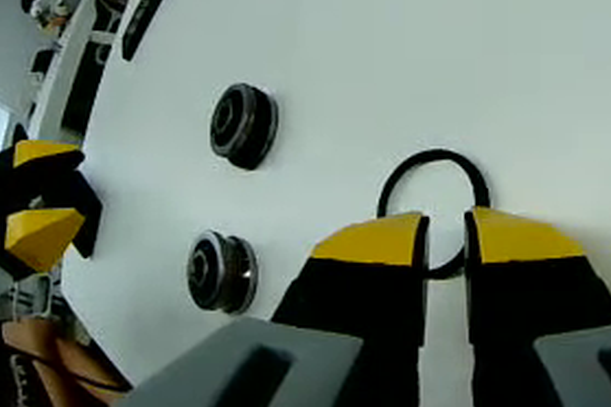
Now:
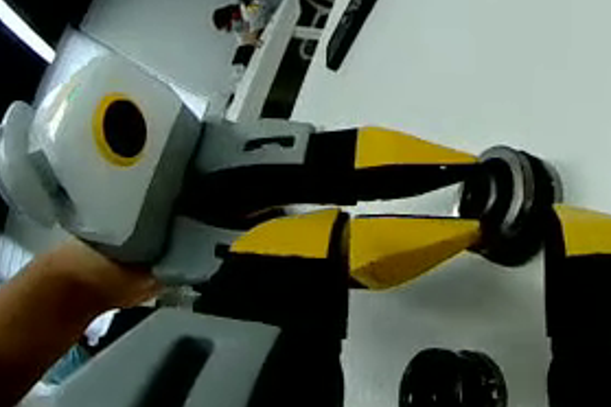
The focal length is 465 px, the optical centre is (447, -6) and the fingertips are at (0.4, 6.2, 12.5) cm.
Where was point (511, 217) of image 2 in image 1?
[239, 129]
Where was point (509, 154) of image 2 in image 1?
[243, 87]
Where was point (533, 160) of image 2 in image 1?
[257, 92]
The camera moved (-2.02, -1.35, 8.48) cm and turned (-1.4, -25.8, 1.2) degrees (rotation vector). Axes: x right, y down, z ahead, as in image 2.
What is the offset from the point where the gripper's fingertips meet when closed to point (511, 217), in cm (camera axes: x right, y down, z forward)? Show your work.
Match in image 1: (239, 129)
Lens distortion: significant, but it mostly cancels in the depth
Corrected for the turn = (239, 129) rotated by (1.4, 25.8, -1.2) degrees = (464, 107)
Shift in y = 107 - 217 = -110 px
Pixels from centre = 107 - (-6) = 113 px
Depth = (focal length * move down - pixels from centre * move ahead) / shift = (465 * (-1.35) - 113 * 8.48) / (-110) = (-627.75 - 958.24) / (-110) = -1585.99 / (-110) = 14.4 cm
Right of the camera ≈ 2.2 cm
Down from the camera ≈ 7.5 cm
From the fingertips = (right, down, depth) - fingertips = (2.2, 7.5, 14.4) - (0.4, 6.2, 12.5) = (1.8, 1.3, 1.9) cm
Between the fingers? no
